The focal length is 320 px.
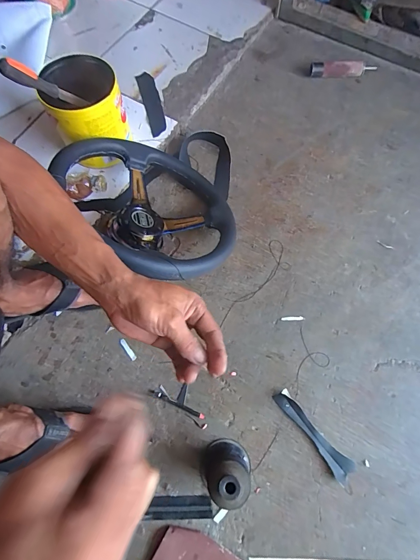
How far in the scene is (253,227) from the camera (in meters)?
0.69

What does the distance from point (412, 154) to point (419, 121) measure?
117mm

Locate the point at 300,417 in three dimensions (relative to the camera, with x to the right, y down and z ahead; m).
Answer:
(0.154, 0.234, 0.551)

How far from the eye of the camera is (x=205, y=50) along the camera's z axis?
835 mm

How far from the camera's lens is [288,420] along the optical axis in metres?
0.56

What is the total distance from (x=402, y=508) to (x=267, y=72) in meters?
0.97

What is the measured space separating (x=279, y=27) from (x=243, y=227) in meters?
0.63

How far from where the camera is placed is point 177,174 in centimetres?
70.0

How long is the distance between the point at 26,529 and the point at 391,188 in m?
0.81

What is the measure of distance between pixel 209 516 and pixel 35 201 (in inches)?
20.31

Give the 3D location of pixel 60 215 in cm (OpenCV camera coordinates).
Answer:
(-16.6, -7.1, 35.9)

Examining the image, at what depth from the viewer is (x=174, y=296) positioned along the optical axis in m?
0.35

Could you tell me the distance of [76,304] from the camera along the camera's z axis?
599mm

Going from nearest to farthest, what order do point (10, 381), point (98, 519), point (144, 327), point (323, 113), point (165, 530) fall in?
point (98, 519) < point (144, 327) < point (165, 530) < point (10, 381) < point (323, 113)

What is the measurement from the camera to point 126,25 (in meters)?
0.86

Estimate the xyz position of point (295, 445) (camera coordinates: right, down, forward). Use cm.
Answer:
(14.4, 27.7, 54.4)

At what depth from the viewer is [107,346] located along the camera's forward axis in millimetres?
603

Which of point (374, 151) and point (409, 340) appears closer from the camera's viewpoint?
point (409, 340)

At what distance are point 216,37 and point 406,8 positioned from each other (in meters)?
0.47

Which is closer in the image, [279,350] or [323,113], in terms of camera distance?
[279,350]

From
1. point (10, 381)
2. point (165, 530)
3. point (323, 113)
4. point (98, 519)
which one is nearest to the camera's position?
point (98, 519)

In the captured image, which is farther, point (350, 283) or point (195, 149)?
point (195, 149)

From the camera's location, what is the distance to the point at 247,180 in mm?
738
